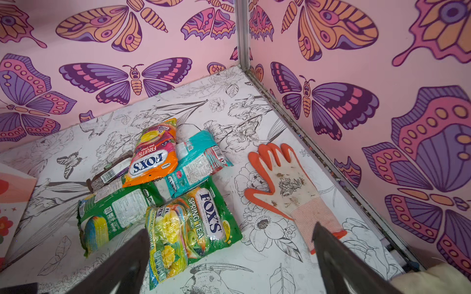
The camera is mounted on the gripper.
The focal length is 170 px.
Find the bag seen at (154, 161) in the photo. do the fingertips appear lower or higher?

lower

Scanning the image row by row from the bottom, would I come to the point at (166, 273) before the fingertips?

yes

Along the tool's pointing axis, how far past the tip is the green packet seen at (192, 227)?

14.4cm

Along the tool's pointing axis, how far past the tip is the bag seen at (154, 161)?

25.9cm

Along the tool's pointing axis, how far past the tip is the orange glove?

18.2cm

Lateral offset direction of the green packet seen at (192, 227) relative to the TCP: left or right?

left

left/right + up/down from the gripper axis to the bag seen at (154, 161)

left: 17.0cm / down: 11.7cm

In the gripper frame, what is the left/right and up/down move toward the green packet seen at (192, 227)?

left: 6.8cm / down: 17.5cm

